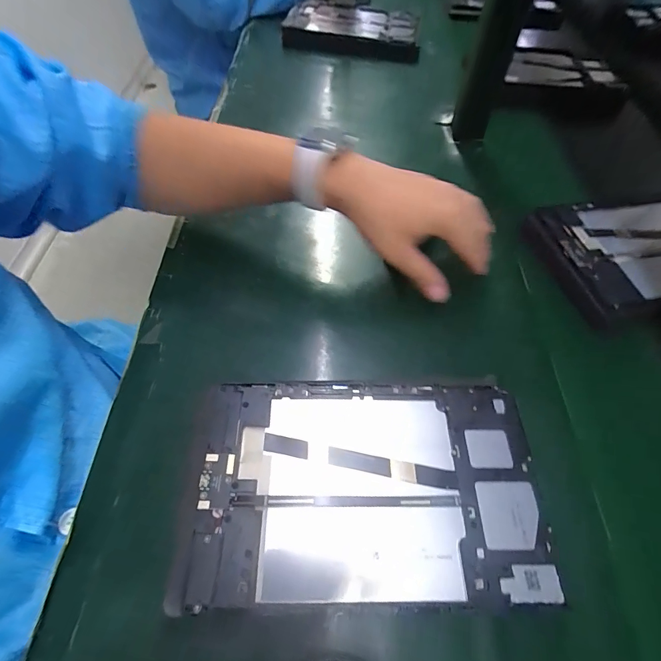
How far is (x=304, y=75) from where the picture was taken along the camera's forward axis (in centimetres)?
66.0

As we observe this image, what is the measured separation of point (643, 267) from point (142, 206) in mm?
533

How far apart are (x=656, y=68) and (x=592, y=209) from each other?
55.3cm

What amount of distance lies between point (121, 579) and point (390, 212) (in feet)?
1.092

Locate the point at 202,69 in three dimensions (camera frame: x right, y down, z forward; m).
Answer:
(-0.308, -0.630, 0.906)

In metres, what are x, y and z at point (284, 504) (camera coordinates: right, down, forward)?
(-0.032, 0.119, 0.257)

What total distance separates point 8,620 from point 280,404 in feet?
0.835

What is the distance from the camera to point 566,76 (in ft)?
2.067

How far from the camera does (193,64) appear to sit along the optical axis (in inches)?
35.28

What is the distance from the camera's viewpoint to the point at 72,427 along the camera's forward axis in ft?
1.075

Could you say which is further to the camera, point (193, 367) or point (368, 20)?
point (368, 20)

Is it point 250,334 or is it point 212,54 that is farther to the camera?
point 212,54

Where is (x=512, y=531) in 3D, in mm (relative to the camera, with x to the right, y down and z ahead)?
(124, 137, 255)

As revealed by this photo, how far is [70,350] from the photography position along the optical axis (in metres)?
0.348

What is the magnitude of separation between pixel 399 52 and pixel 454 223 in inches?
20.63

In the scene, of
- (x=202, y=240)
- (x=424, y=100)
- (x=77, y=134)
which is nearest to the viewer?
(x=77, y=134)

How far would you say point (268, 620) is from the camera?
243mm

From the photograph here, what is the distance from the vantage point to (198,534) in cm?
24.6

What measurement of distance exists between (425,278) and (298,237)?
15.9 cm

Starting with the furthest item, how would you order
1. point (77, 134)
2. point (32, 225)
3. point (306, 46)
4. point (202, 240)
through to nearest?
point (306, 46)
point (202, 240)
point (32, 225)
point (77, 134)

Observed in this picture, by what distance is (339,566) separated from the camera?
0.797ft

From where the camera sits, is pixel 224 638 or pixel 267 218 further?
pixel 267 218

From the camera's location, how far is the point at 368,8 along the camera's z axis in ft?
2.385
